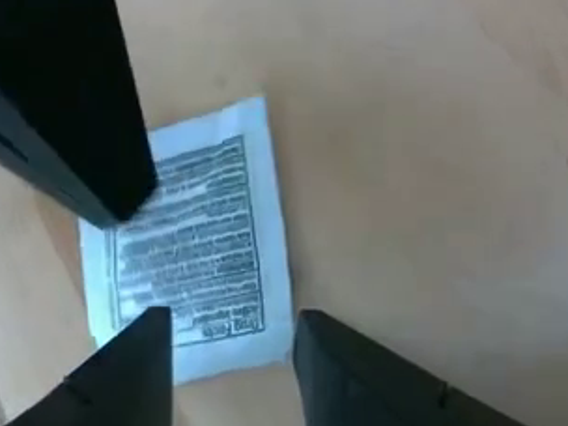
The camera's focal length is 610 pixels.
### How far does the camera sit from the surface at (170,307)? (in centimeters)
About 10.5cm.

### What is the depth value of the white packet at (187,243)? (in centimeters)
About 10.6cm.

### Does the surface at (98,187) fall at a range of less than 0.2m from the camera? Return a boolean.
True

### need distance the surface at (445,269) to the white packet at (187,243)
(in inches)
About 1.7in.

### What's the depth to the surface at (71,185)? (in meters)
About 0.095m.

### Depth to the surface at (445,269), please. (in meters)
About 0.090m.

